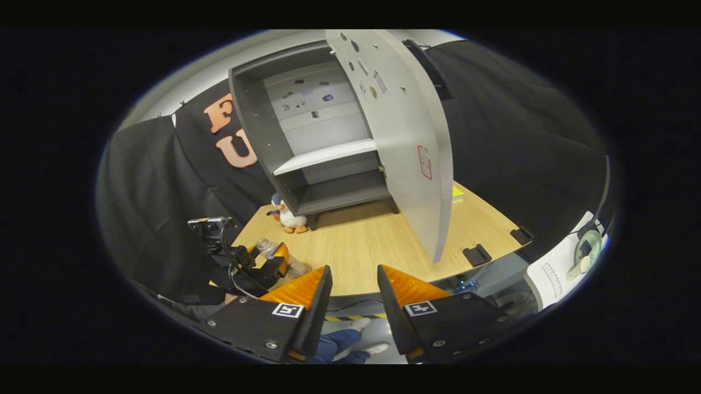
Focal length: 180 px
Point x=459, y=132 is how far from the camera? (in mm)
851 mm
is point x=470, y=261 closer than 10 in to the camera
no
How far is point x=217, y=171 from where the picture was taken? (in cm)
96.0 cm
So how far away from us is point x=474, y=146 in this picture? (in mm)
873 mm
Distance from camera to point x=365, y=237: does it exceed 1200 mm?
no
